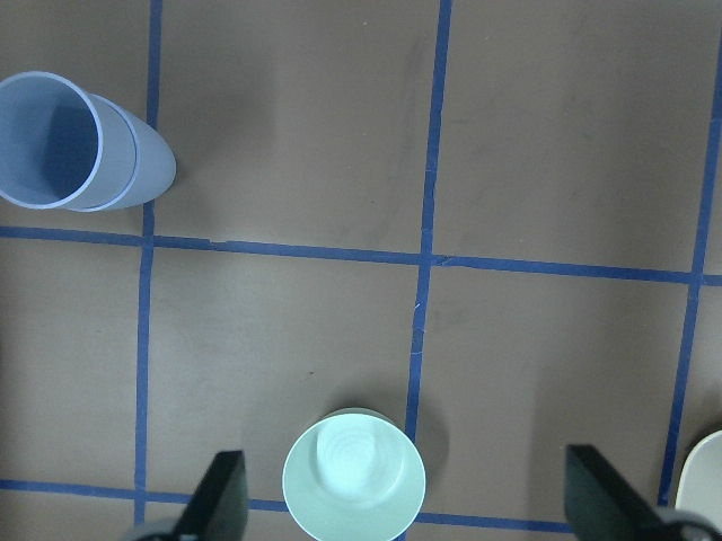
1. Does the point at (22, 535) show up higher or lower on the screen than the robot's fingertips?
In the image, the point at (22, 535) appears lower than the robot's fingertips.
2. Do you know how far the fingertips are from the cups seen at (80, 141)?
The cups seen at (80, 141) sits 35.8 centimeters from the gripper's fingertips.
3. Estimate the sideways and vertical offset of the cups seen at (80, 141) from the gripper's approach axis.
The sideways and vertical offset from the gripper's axis to the cups seen at (80, 141) is 22.6 centimeters left and 13.1 centimeters up.
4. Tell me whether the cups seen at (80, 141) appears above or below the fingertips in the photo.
The cups seen at (80, 141) appears above the fingertips in the photo.
